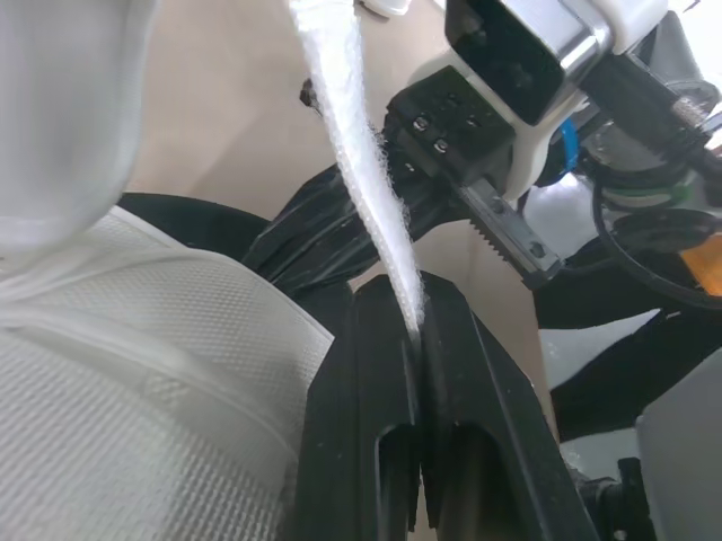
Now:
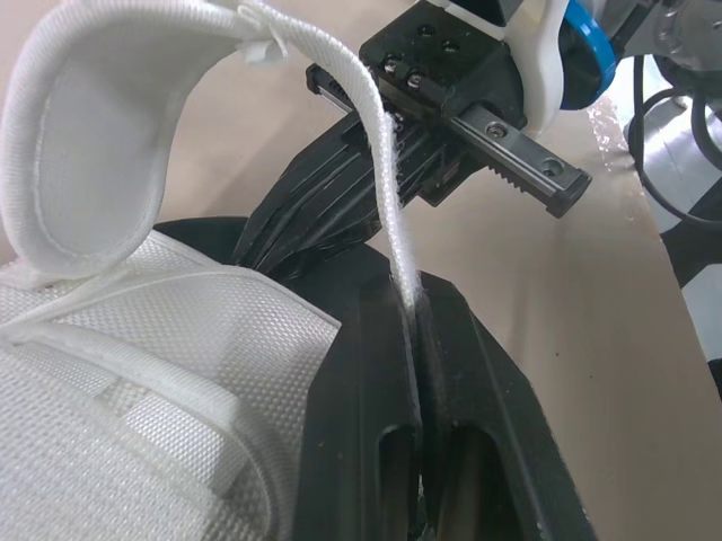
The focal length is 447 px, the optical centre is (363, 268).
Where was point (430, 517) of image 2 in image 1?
on the gripper
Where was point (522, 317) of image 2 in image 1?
hidden
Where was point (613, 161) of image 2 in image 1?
hidden
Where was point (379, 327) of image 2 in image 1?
on the gripper
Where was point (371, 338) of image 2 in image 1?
on the gripper
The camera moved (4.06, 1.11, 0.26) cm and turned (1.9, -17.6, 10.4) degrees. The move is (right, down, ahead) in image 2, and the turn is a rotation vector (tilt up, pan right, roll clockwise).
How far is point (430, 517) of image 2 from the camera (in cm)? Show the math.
Match in image 1: it moves with the camera, so can't triangulate
Depth by eye ~ 6.5 cm
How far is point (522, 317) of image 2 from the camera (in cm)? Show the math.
Match in image 1: hidden, so can't triangulate
Depth by eye ~ 20.9 cm
